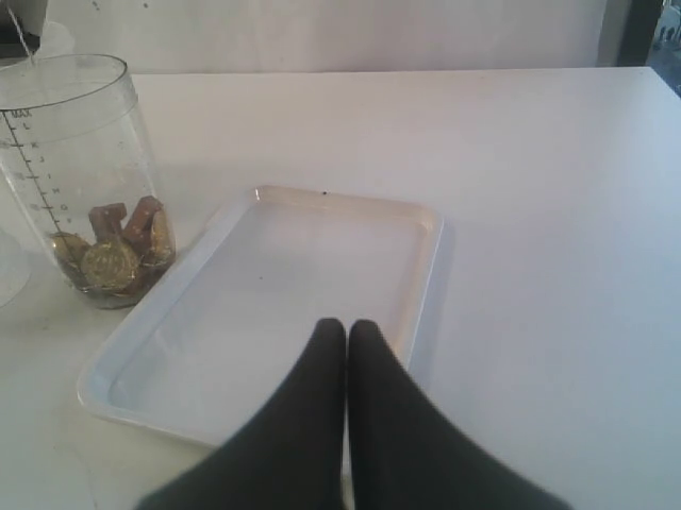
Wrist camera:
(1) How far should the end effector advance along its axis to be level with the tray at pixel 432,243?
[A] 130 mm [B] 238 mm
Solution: [B]
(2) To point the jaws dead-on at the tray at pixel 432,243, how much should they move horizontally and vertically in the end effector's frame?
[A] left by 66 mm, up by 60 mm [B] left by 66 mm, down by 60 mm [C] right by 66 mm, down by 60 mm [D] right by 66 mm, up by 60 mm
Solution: [C]
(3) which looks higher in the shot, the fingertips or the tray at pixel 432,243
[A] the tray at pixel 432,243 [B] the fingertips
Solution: [A]
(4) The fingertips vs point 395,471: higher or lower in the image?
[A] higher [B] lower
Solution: [A]
